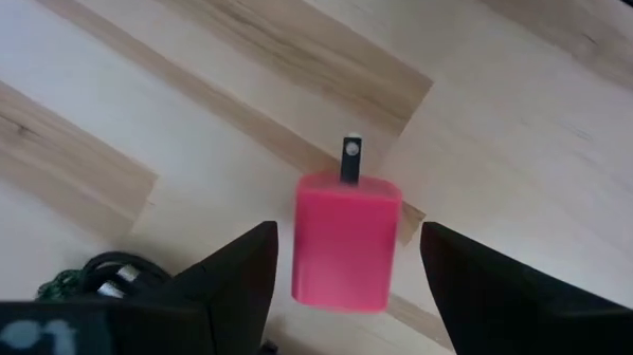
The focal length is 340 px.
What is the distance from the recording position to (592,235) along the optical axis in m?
0.134

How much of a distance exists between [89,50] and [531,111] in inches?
6.98

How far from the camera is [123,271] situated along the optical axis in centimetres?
13.4

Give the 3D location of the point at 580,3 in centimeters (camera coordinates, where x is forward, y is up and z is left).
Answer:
(12.2, 6.3, -9.6)

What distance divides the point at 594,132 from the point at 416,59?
7.3 cm

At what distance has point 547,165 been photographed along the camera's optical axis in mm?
132

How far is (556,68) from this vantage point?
12.6cm

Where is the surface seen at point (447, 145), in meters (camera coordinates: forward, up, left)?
(0.134, 0.013, -0.051)

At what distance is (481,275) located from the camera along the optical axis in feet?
0.241

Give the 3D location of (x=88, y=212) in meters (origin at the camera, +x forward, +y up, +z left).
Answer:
(0.150, -0.016, 0.100)

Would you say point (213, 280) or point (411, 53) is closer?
point (213, 280)

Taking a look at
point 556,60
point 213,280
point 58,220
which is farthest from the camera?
point 58,220

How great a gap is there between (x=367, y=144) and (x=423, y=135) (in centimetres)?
2.2

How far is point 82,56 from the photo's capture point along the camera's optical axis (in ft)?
0.460

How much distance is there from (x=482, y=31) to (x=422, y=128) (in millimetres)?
41

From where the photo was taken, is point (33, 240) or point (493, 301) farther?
point (33, 240)

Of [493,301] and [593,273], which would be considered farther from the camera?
[593,273]

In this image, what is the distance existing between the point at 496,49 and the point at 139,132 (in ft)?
0.477

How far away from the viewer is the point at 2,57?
14.3 cm

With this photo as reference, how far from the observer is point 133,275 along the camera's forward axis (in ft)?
0.437

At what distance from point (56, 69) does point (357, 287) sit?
14.9 centimetres

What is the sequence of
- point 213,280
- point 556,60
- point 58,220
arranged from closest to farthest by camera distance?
point 213,280
point 556,60
point 58,220

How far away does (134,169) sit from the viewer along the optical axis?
14.6 cm
